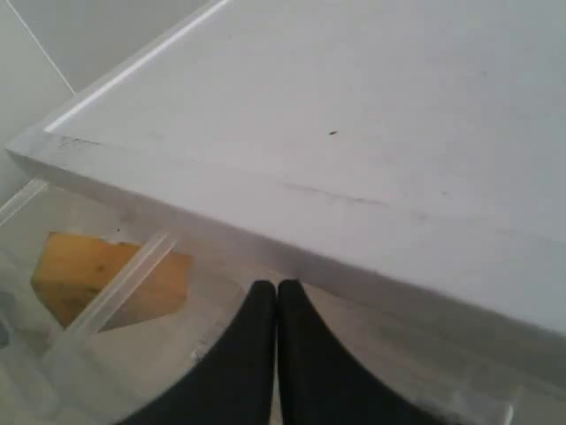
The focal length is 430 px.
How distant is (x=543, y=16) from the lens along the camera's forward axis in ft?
0.517

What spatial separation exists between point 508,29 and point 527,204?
90mm

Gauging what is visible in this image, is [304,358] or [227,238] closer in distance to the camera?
[304,358]

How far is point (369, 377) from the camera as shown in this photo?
0.073 metres

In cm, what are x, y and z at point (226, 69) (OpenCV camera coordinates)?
(-2.9, -6.6, 23.1)

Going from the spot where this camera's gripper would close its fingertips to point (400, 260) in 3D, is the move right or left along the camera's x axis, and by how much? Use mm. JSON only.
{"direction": "right", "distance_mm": 26}

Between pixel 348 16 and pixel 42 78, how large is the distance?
69.6cm

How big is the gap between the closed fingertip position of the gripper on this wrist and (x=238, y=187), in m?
0.041

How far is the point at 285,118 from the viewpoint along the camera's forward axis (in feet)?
0.556

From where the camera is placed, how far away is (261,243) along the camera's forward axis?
0.121m

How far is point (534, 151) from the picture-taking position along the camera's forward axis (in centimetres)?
11.1

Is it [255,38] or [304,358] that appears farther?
[255,38]

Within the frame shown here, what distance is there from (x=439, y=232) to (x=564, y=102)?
2.30 inches

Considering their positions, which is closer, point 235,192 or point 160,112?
point 235,192

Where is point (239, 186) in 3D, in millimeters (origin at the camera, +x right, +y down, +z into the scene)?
(-14, -2, 139)

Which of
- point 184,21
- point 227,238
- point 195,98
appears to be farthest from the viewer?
point 184,21

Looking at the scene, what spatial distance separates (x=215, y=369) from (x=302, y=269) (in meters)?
0.046

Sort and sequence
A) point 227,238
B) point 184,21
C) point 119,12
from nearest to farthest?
point 227,238
point 184,21
point 119,12

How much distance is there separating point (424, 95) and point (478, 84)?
0.054 ft

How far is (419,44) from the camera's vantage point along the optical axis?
6.93 inches

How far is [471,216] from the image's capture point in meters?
0.102

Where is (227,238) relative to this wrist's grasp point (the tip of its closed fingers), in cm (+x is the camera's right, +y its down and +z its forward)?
(-1.6, -1.8, 1.3)

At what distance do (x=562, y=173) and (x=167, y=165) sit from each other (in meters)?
0.127

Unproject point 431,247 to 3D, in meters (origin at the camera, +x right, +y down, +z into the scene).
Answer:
(0.032, 0.012, 0.095)

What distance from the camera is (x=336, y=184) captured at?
12.8cm

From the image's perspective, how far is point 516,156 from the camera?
0.111m

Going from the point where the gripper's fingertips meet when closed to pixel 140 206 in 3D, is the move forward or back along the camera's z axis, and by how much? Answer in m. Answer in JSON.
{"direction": "forward", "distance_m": 0.045}
